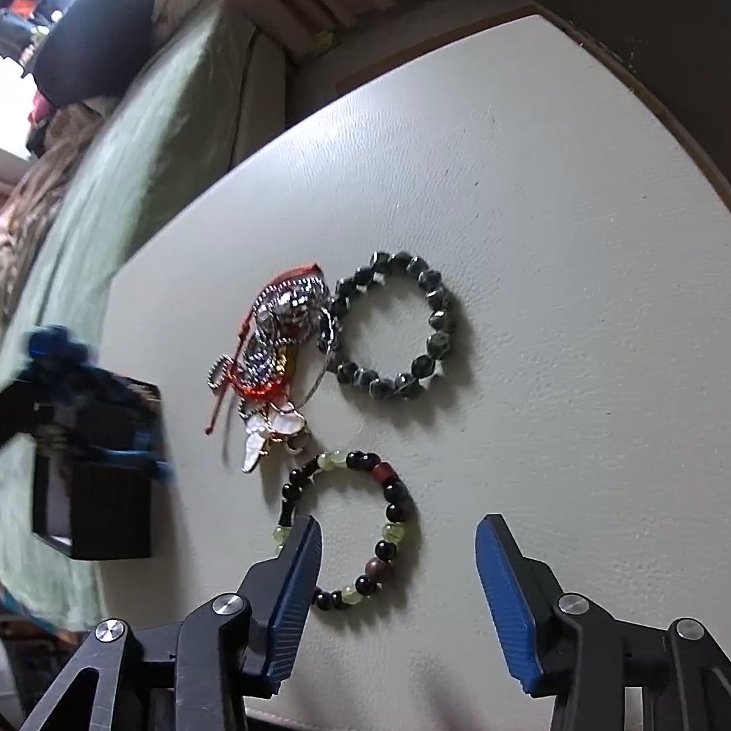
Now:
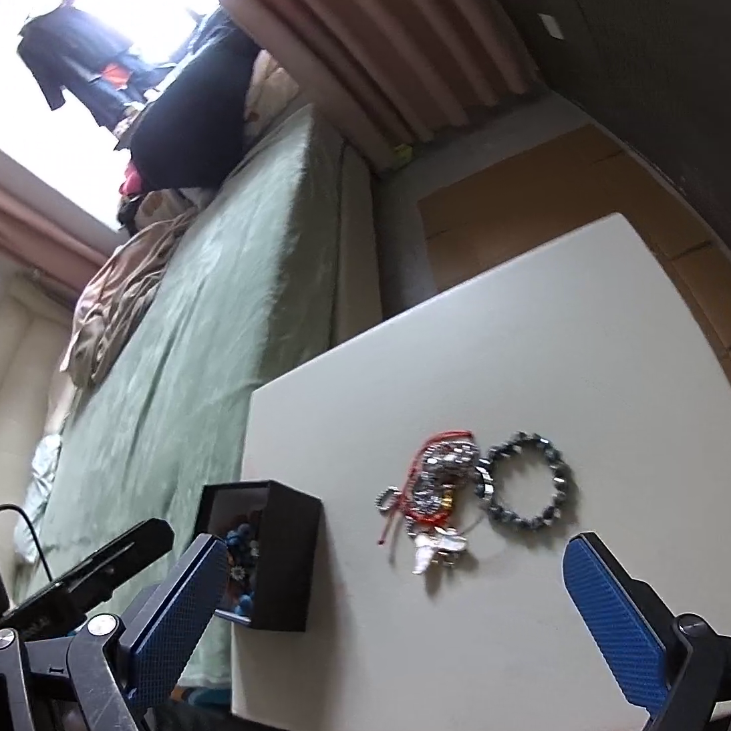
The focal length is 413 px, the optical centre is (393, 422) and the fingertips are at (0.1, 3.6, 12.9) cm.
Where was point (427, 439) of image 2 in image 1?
[269, 283]
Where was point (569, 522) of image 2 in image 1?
[459, 382]
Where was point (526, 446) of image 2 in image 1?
[393, 273]
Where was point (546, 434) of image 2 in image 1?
[422, 251]
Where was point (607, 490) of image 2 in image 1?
[515, 327]
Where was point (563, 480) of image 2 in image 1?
[444, 314]
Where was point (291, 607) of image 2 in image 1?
[126, 528]
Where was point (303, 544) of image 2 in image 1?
[135, 445]
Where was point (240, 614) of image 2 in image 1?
[65, 537]
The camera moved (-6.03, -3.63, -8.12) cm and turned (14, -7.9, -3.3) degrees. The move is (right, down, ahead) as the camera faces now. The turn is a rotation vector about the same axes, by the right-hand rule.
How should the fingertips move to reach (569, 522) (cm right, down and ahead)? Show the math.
Same point in image 1: (459, 382)
Lens distortion: too large to triangulate
Depth ≈ 22.1 cm
Right of the camera ≈ 10.3 cm
Down from the camera ≈ 5.9 cm
Offset = (right, down, depth) − fingertips = (10.3, 5.9, 22.1) − (0.1, 3.6, 12.9) = (10.2, 2.3, 9.2) cm
Between the fingers? no
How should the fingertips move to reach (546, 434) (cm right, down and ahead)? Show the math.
Same point in image 1: (422, 251)
Lens distortion: too large to triangulate
Depth ≈ 25.2 cm
Right of the camera ≈ 9.8 cm
Down from the camera ≈ 0.8 cm
Offset = (right, down, depth) − fingertips = (9.8, 0.8, 25.2) − (0.1, 3.6, 12.9) = (9.7, -2.8, 12.3) cm
Between the fingers? no
